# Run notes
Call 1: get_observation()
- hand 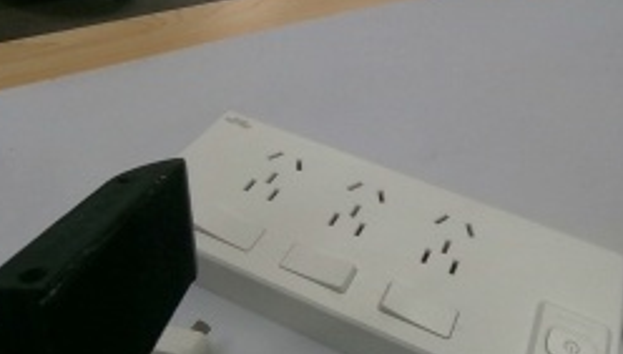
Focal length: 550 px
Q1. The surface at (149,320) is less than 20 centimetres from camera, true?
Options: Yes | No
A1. Yes

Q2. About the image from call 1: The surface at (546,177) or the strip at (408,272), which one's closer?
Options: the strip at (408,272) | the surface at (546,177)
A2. the strip at (408,272)

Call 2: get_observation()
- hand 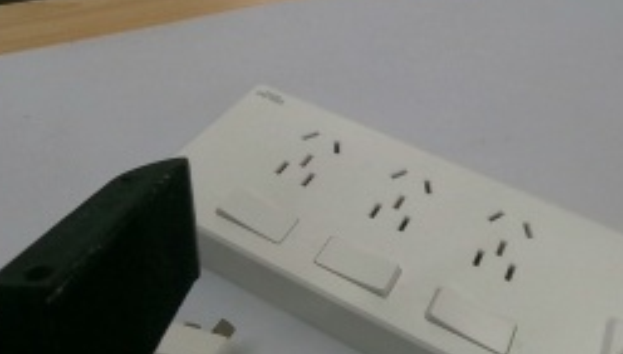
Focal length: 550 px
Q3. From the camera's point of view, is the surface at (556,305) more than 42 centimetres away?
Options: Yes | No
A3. No

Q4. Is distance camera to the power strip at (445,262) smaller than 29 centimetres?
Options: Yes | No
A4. Yes

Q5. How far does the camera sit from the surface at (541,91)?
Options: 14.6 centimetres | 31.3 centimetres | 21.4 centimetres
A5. 31.3 centimetres

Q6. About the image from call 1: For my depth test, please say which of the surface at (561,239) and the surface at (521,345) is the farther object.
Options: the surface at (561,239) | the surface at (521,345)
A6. the surface at (561,239)

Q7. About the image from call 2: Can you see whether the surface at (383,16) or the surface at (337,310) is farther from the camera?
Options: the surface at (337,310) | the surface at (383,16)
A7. the surface at (383,16)

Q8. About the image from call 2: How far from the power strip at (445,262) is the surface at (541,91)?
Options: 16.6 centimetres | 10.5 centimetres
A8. 16.6 centimetres

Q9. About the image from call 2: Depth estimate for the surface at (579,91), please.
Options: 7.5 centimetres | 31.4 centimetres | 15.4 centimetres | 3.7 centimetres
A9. 31.4 centimetres

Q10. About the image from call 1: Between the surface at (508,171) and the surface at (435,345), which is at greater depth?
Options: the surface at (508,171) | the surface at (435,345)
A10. the surface at (508,171)

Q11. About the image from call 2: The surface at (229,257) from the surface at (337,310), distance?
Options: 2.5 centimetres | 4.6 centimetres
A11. 4.6 centimetres

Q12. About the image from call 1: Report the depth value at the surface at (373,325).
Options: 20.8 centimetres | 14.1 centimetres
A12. 20.8 centimetres

